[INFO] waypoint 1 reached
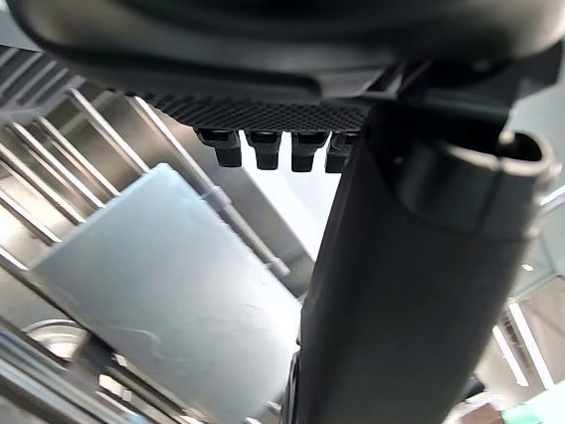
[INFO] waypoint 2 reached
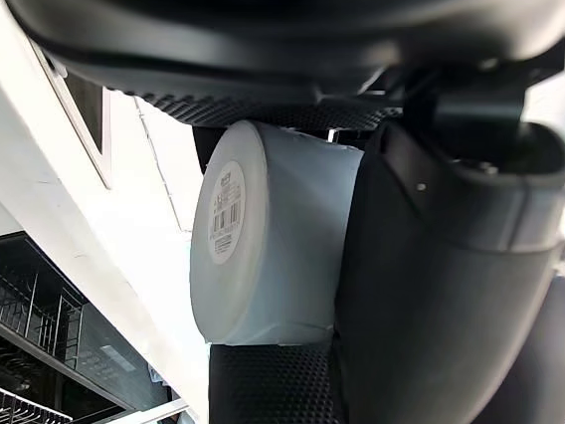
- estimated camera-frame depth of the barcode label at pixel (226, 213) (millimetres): 82
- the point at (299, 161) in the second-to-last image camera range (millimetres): 151
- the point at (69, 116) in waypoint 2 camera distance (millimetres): 236
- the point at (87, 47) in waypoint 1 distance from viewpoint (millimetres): 46
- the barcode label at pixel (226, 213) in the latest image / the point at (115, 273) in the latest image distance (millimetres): 247
